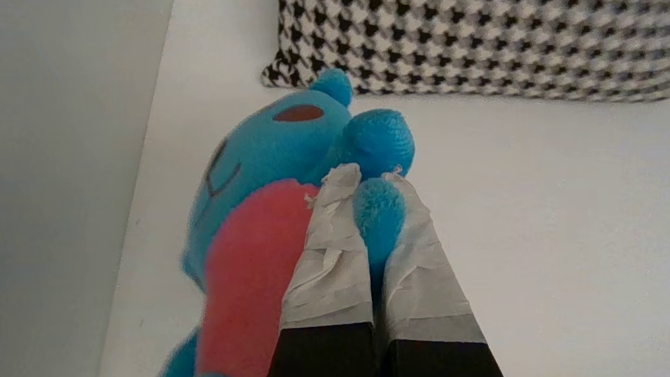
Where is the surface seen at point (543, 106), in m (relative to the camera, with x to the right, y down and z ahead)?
(0.213, -0.083, 0.445)

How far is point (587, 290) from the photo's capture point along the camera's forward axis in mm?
320

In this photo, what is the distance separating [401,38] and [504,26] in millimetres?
89

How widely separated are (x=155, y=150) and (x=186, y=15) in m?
0.198

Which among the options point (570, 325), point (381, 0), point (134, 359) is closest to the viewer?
point (134, 359)

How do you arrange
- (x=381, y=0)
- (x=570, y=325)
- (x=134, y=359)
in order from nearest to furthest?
1. (x=134, y=359)
2. (x=570, y=325)
3. (x=381, y=0)

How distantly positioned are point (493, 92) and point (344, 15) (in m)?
0.168

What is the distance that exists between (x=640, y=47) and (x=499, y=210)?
0.684 feet

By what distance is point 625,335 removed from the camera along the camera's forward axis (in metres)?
0.301

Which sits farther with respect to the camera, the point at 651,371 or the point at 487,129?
the point at 487,129

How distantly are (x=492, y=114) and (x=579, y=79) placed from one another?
8.6cm

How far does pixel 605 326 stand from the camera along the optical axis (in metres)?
0.304

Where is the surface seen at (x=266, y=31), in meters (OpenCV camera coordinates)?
(-0.077, -0.175, 0.480)

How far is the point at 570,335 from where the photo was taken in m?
0.297

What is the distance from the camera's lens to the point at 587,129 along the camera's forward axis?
1.417 feet

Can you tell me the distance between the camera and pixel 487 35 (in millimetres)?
386

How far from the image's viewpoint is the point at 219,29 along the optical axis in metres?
0.475

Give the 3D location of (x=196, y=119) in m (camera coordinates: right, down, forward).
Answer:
(-0.126, -0.062, 0.389)

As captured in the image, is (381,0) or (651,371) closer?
(651,371)

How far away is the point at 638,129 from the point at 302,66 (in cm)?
34.4

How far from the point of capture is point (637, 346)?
29.7 centimetres

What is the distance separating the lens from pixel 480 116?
42.6 cm

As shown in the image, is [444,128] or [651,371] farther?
[444,128]
